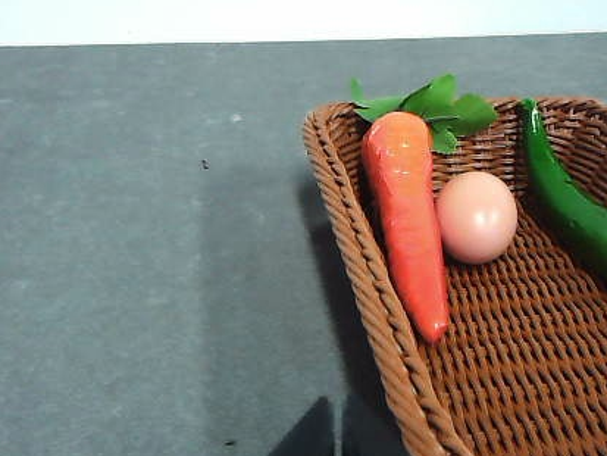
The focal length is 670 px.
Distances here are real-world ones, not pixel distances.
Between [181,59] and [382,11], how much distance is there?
226 mm

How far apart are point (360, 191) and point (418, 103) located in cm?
6.3

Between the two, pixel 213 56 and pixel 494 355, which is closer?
pixel 494 355

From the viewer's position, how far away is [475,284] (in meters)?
0.336

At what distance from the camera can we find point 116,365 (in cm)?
30.7

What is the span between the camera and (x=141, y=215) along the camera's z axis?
0.420 meters

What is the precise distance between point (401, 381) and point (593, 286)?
176 mm

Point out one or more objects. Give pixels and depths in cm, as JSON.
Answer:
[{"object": "carrot", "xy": [409, 215], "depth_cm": 32.9}, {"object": "egg", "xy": [475, 215], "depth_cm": 33.2}, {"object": "basket", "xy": [563, 415], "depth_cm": 26.3}]

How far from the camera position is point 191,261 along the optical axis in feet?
1.239

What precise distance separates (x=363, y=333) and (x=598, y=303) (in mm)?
118

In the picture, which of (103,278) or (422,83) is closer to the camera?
(103,278)

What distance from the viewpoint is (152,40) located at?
2.331ft

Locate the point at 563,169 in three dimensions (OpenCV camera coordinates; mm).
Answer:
(154, -34, 389)

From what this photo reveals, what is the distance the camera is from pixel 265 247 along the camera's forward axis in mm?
390

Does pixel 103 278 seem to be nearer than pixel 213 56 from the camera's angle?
Yes

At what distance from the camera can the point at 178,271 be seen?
369mm

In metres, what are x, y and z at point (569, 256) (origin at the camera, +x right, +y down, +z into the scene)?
(0.145, 0.016, 0.357)

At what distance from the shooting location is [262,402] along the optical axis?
287mm
